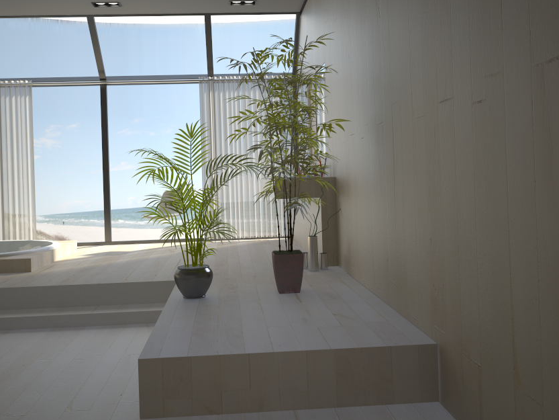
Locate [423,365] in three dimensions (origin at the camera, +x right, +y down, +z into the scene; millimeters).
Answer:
(656, 703, 2759)

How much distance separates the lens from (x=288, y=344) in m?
2.81

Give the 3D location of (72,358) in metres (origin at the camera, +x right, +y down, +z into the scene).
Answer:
(-1.24, 0.89, 3.60)

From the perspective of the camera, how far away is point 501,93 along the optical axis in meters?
2.01

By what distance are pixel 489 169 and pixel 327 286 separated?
7.43ft

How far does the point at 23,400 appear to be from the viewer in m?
2.93

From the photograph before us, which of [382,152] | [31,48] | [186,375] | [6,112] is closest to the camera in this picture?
[186,375]

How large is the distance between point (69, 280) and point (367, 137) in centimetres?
269

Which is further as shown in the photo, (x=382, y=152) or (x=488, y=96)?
(x=382, y=152)

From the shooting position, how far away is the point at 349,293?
3987 millimetres

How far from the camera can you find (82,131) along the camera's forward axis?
1703 cm

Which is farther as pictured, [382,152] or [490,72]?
[382,152]

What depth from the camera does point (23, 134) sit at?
24.0 ft

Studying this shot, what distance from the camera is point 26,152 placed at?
7374 millimetres

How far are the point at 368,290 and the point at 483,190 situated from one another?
6.47 ft

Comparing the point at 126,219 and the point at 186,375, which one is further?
the point at 126,219

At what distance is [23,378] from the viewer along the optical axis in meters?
3.26

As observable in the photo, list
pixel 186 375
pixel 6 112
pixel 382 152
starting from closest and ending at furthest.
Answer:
pixel 186 375 < pixel 382 152 < pixel 6 112

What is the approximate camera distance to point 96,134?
56.4ft

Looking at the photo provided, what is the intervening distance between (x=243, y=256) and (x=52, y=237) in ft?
40.5

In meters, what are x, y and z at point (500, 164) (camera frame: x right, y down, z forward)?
(0.76, -0.15, 2.04)

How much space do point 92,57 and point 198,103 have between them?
11.0 ft

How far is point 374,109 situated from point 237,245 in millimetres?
3672
